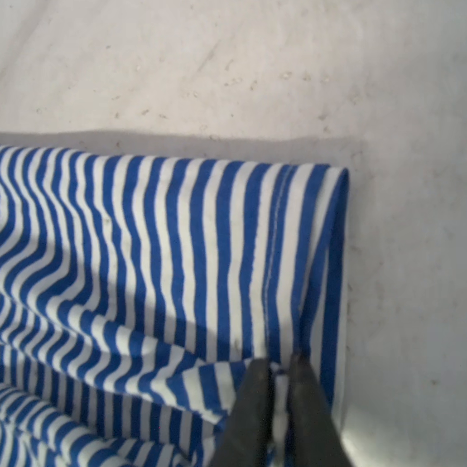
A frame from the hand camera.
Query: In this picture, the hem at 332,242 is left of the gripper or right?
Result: right
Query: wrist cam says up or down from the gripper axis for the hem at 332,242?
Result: up
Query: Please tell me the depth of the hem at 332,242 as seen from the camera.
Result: roughly 9.2 cm
